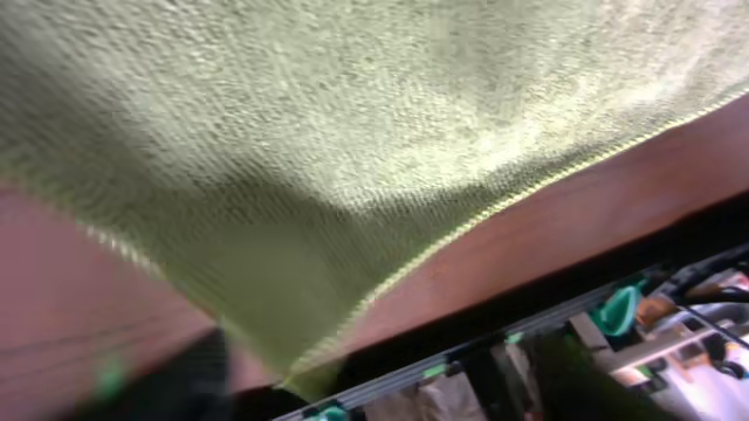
In the left-right direction, how far is the cloth located at (352, 140) from the fingers?
0.006 meters to the left
Given the gripper's current pointing direction, how far ahead of the fingertips is the cloth located at (352, 140)?
1. 0.008 meters
2. 0.004 meters
3. 0.028 meters
4. 0.015 meters
3.
on the wrist cam picture how far up or down is the cloth located at (352, 140) from where the fingers aim
1. 0.045 meters down
2. 0.045 meters up
2.
